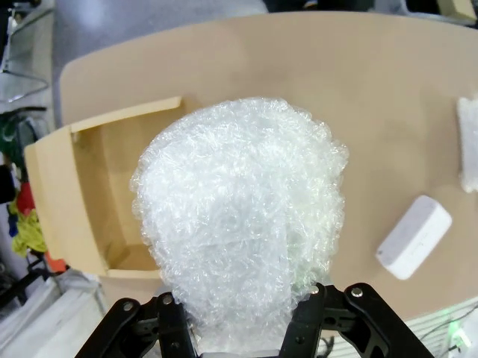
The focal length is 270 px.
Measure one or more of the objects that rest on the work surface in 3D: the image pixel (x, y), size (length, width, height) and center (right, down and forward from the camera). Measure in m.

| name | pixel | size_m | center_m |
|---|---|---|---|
| white rectangular box | [425, 223] | [0.131, 0.057, 0.072] | [0.284, 0.092, 0.378] |

